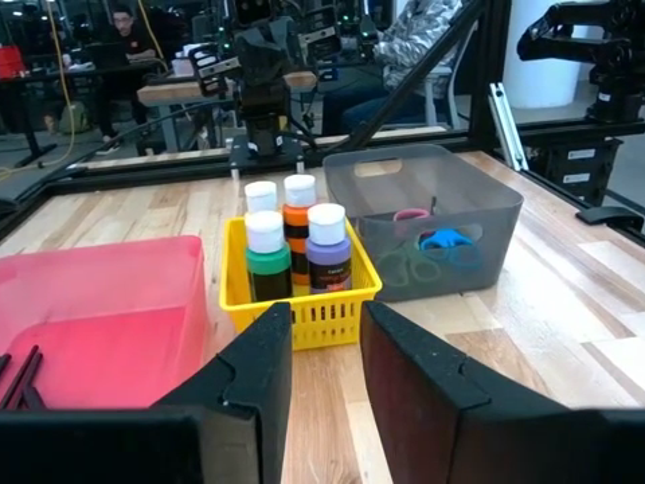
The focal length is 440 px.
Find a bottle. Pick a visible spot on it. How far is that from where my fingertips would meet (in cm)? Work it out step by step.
Where the fingertips would meet: at (331, 322), depth ≈ 11.0 cm
Bottle: at (329, 244), depth ≈ 31.3 cm
Forward = object depth − fingertip depth = 31.3 − 11.0 = 20.3 cm
Right of the fingertips ≈ 1.7 cm
Down from the fingertips ≈ -2.1 cm
Straight-line distance = √(forward² + right² + down²) = √(20.3² + 1.7² + (-2.1)²) = 20.5 cm
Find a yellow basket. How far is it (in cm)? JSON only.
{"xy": [325, 313], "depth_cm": 31.2}
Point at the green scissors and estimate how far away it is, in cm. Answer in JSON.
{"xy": [406, 268], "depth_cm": 36.0}
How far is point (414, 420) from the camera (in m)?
0.072
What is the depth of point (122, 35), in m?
3.495
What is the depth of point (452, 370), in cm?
6.9
